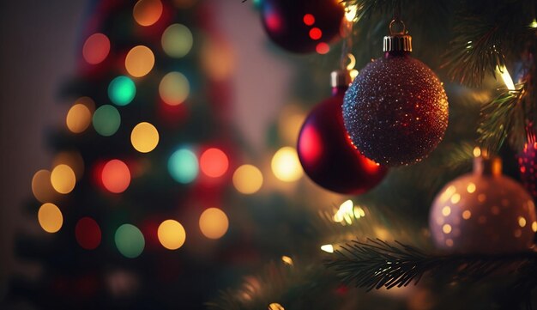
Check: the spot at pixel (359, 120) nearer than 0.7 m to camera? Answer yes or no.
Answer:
Yes.
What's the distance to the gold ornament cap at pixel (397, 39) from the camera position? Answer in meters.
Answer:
0.557
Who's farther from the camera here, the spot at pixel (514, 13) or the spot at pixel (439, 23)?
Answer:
spot at pixel (439, 23)
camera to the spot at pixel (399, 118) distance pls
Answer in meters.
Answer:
0.540
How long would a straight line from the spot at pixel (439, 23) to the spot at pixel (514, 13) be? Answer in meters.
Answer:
0.124
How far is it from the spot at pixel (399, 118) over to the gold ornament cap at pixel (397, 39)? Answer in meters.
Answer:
0.048
